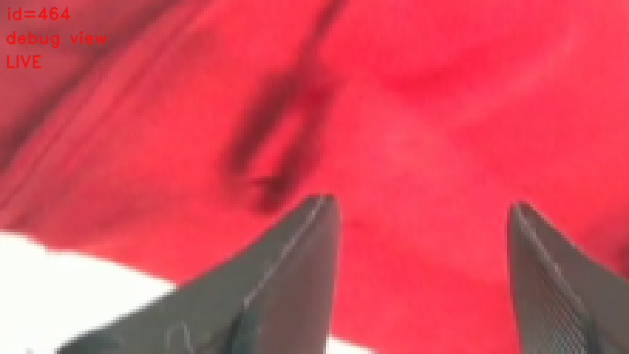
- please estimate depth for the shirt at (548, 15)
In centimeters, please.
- Around 23.4cm
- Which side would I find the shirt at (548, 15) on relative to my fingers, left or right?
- Right
